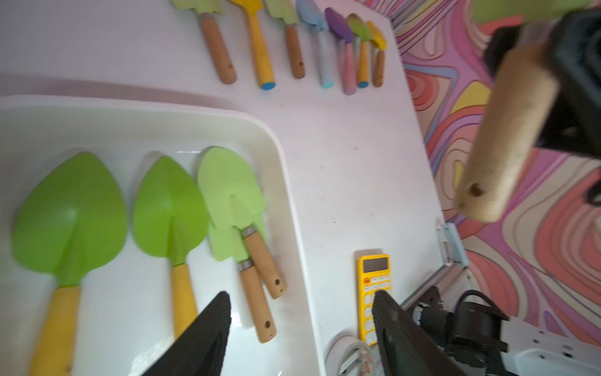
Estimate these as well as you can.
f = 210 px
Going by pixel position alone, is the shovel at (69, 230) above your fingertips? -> yes
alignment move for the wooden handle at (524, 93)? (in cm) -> 10.6 right / 8.0 up
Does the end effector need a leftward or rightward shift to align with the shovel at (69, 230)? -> left
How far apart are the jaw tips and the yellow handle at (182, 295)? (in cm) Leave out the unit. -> 17.5
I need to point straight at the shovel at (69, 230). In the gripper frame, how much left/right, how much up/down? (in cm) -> 20.1 left / 2.7 down
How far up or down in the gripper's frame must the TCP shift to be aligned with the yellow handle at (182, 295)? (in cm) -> 10.0 down
